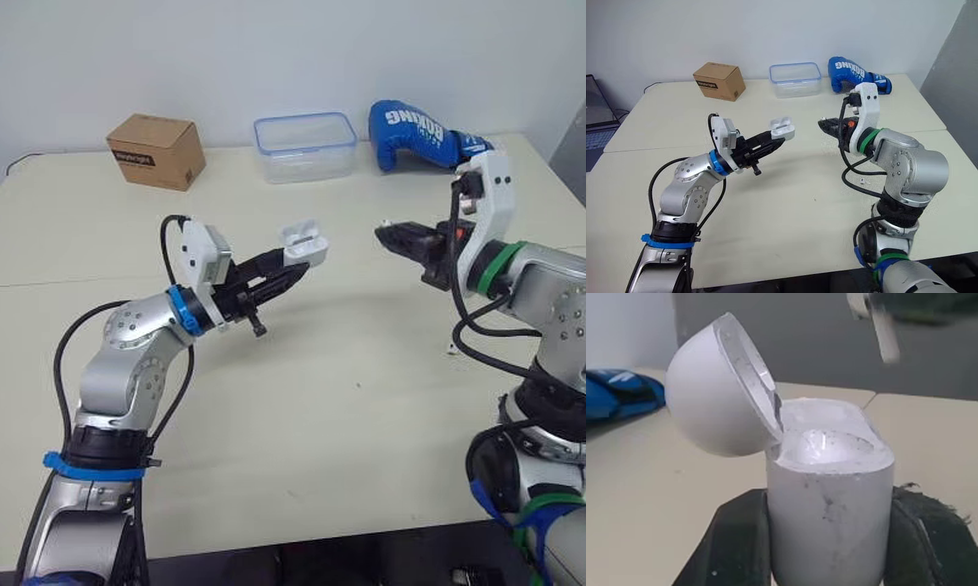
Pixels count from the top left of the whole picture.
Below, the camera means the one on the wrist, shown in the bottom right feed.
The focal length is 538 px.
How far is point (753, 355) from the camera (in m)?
0.096
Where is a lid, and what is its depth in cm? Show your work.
Pixel: (720, 388)
Edges: (688, 339), (754, 452)
Span in the image = √((754 − 688)² + (452 − 339)²) = 131 px
Real span ≈ 2.2 cm
Depth = focal length × real span ÷ span in the image = 538 × 2.2 ÷ 131 = 9.0 cm
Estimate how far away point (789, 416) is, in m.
0.095
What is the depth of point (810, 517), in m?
0.081
